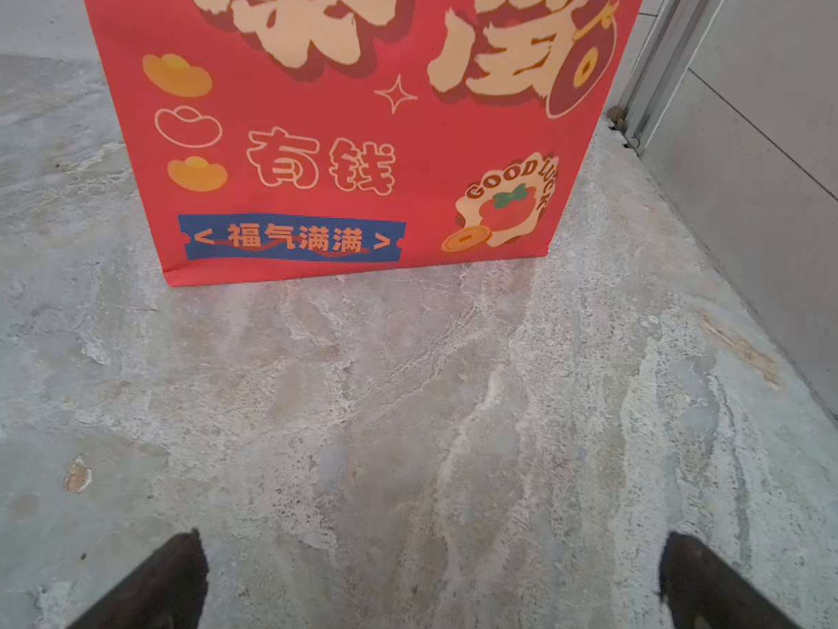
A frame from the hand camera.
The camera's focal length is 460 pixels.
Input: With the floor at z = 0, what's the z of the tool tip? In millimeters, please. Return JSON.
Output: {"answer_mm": 79}
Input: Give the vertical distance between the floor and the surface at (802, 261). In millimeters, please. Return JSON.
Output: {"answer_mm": 19}
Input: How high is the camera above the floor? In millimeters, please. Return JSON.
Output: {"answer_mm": 181}
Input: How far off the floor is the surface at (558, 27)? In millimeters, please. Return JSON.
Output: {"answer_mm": 126}
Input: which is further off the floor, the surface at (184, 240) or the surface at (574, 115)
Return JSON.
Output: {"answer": "surface at (574, 115)"}
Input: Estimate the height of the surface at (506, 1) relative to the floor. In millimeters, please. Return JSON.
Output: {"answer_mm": 132}
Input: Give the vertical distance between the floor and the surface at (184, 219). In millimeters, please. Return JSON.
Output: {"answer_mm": 41}
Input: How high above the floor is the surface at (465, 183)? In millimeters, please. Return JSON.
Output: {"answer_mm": 57}
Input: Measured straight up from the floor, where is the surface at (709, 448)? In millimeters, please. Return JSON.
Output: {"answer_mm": 0}
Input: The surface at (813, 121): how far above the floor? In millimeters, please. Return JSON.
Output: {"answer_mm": 79}
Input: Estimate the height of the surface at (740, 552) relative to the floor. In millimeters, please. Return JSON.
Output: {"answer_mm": 0}
